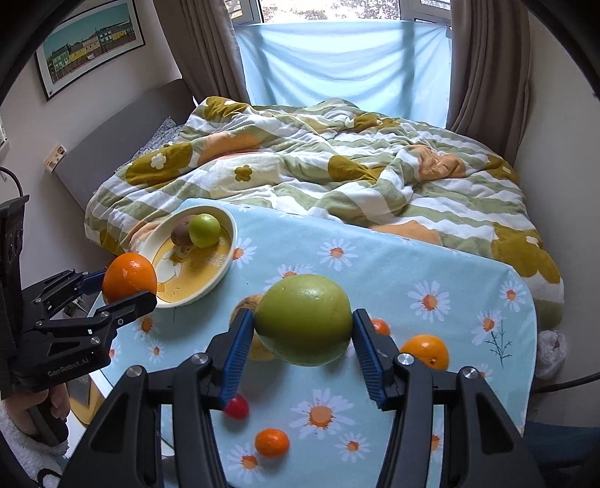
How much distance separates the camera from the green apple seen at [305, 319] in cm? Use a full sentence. From the viewpoint of this photo, the green apple seen at [305, 319] is 10.4 cm away.
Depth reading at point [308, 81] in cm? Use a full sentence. The camera is separated from point [308, 81] by 115.1 cm.
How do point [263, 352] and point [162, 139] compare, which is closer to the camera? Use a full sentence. In the comparison between point [263, 352] and point [162, 139], the closer to the camera is point [263, 352].
